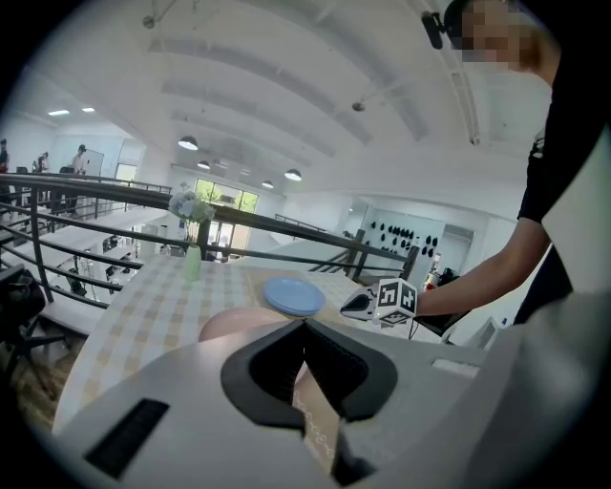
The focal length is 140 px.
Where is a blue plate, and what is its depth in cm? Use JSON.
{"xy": [291, 296], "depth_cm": 57.5}
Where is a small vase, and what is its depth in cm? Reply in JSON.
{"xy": [192, 265], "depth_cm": 43.0}
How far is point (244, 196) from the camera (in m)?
5.610
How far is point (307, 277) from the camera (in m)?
0.853
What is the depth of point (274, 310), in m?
0.458
